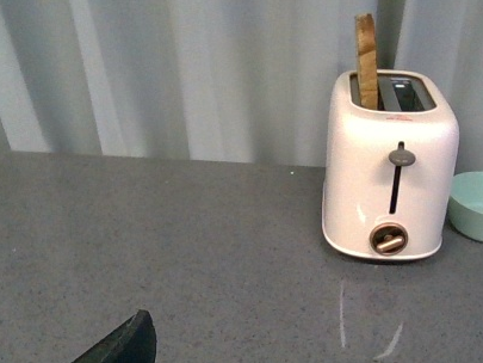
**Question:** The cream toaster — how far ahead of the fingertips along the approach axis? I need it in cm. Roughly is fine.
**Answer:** The cream toaster is 33cm ahead.

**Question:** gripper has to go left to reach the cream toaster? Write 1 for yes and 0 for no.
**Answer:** 0

